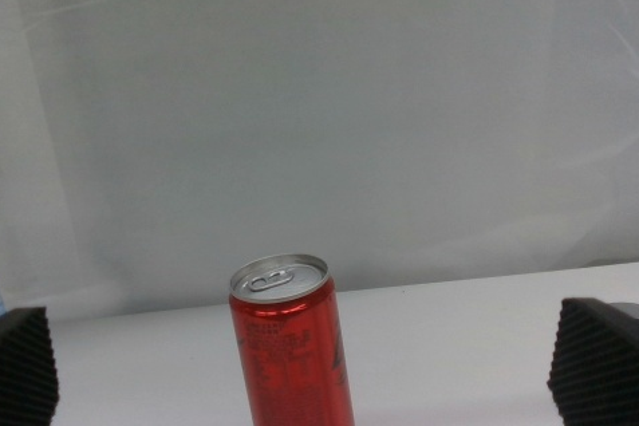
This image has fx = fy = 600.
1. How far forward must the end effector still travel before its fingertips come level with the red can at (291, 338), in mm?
147 mm
